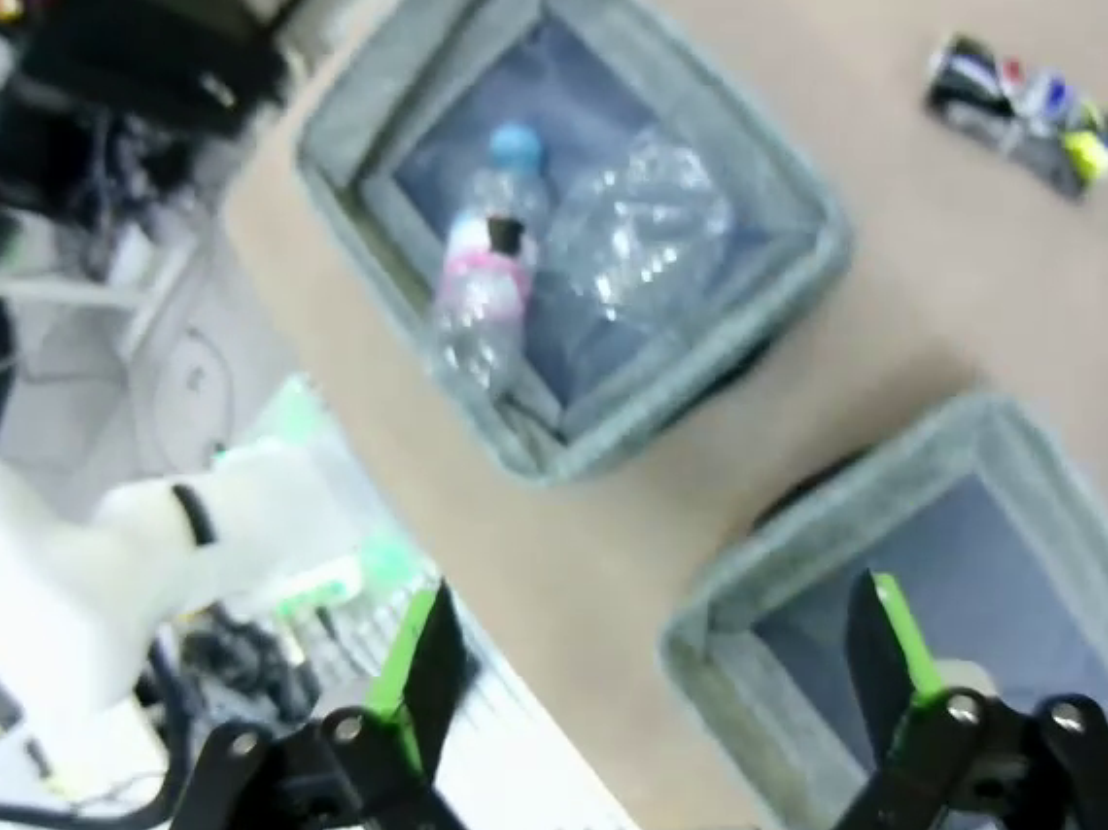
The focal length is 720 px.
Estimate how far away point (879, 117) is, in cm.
36.1
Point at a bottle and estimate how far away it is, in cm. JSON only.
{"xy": [502, 220], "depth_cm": 36.5}
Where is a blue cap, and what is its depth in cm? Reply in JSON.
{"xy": [514, 148], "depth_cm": 40.6}
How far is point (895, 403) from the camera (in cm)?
36.8
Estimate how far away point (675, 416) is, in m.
0.405
